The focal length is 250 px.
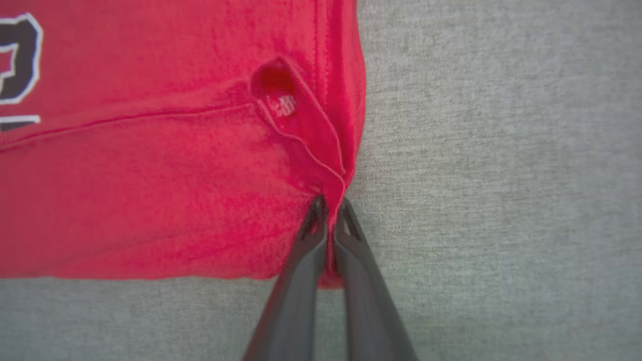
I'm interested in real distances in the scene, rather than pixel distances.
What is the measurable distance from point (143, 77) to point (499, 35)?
146 mm

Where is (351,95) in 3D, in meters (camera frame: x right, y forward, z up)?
(0.012, 0.093, 0.032)

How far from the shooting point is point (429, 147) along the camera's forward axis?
0.096m

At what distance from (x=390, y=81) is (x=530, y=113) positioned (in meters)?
0.056

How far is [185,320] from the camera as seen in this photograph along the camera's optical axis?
10.6cm

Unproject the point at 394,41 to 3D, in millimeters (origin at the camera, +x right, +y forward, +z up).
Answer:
(30, 98, 55)

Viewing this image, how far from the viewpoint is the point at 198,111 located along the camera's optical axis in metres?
0.098

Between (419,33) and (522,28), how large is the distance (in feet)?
0.137

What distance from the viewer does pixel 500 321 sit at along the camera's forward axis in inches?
3.77

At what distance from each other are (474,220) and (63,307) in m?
0.189

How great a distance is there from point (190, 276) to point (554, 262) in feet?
0.488

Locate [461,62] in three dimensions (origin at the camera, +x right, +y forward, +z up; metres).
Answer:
(0.056, 0.096, 0.046)

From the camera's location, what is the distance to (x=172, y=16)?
10.0cm

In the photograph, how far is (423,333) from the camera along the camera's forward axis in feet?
0.322

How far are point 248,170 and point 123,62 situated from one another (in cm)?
7.2

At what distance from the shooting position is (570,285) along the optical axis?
0.093 metres

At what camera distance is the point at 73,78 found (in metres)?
0.102

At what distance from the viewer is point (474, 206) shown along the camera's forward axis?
9.5 centimetres
